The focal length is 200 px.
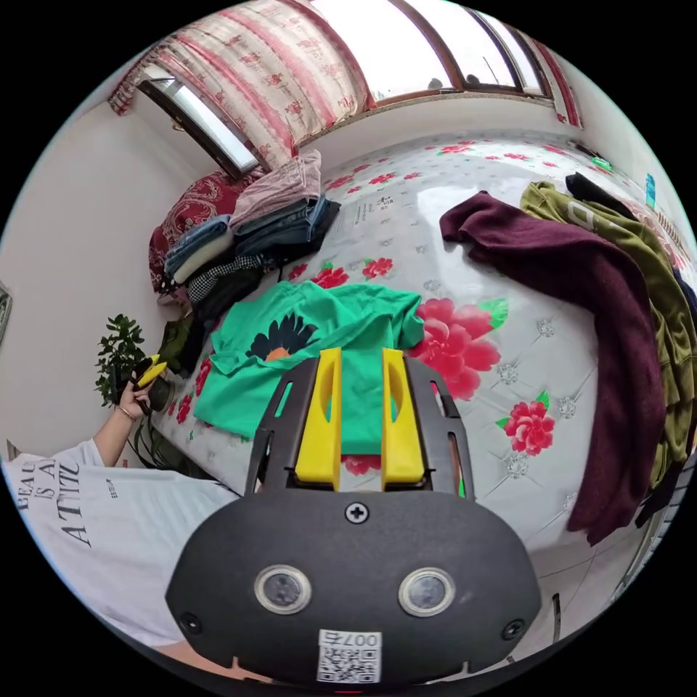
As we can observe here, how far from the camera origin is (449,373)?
0.37 m

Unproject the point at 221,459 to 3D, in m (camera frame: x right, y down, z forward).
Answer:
(-0.412, 0.330, 0.529)

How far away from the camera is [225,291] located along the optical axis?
90.7 cm

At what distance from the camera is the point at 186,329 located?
0.86 m

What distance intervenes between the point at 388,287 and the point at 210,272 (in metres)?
0.86

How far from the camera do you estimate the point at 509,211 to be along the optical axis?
0.38 metres

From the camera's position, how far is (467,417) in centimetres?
31.6

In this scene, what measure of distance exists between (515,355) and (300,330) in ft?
1.83

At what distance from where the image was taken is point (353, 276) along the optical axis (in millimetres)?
629

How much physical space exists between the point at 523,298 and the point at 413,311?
264 millimetres

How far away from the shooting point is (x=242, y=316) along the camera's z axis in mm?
808

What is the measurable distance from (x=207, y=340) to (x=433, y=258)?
1133 mm

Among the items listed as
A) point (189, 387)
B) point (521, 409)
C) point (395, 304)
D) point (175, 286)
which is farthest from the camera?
point (175, 286)

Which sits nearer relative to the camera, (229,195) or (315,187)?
(315,187)

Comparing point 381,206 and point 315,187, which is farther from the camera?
point 381,206

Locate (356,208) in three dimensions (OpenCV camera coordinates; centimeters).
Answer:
(3.4, -75.6, 88.8)

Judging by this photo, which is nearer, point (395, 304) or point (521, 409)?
point (521, 409)

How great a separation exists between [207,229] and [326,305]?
0.71 metres

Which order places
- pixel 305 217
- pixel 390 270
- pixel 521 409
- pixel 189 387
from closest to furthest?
pixel 521 409, pixel 390 270, pixel 305 217, pixel 189 387

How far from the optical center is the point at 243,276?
895 millimetres

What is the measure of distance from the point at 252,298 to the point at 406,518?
3.451ft

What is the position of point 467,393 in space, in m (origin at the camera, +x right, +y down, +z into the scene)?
(0.216, 0.069, 0.335)

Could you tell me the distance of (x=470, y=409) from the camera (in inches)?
12.59
